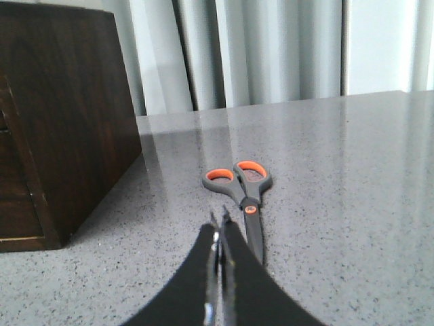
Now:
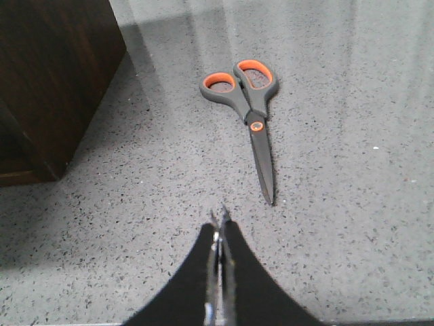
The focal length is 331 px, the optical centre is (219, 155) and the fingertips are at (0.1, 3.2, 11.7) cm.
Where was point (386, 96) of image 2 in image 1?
[368, 194]
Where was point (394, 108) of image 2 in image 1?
[375, 203]
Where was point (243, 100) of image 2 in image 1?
[239, 189]
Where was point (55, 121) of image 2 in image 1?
[71, 193]
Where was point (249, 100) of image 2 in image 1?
[245, 190]
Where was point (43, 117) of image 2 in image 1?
[62, 187]
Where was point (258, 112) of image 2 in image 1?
[253, 199]
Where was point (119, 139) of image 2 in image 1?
[123, 217]
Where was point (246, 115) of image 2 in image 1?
[242, 201]
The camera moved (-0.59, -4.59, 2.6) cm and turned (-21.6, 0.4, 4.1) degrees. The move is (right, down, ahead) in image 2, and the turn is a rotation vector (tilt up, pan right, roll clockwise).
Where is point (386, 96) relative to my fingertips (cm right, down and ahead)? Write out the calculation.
Same point in image 1: (368, 194)
Lens distortion: small
With the camera's turn undone = (368, 194) rotated by (21.6, -0.4, -4.1) degrees = (368, 56)
Parallax in y = 56 - 96 = -40 px
Pixels from centre = 56 - 155 = -99 px
Depth = (focal length * move down - pixels from centre * move ahead) / parallax = (331 * (-4.59) - (-99) * 2.6) / (-40) = (-1519.29 - (-257.4)) / (-40) = -1261.89 / (-40) = 31.5 cm
Right of the camera: about 15.7 cm
Down from the camera: about -5.6 cm
From the fingertips = (right, down, depth) - fingertips = (15.7, -5.6, 31.5) - (0.1, 3.2, 11.7) = (15.6, -8.8, 19.8) cm
Between the fingers? no
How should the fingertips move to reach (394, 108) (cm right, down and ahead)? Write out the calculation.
Same point in image 1: (375, 203)
Lens distortion: small
With the camera's turn undone = (375, 203) rotated by (21.6, -0.4, -4.1) degrees = (374, 65)
Parallax in y = 65 - 108 = -43 px
Pixels from centre = 65 - 155 = -90 px
Depth = (focal length * move down - pixels from centre * move ahead) / parallax = (331 * (-4.59) - (-90) * 2.6) / (-43) = (-1519.29 - (-234)) / (-43) = -1285.29 / (-43) = 29.9 cm
Right of the camera: about 15.6 cm
Down from the camera: about -4.3 cm
From the fingertips = (right, down, depth) - fingertips = (15.6, -4.3, 29.9) - (0.1, 3.2, 11.7) = (15.5, -7.5, 18.2) cm
Between the fingers? no
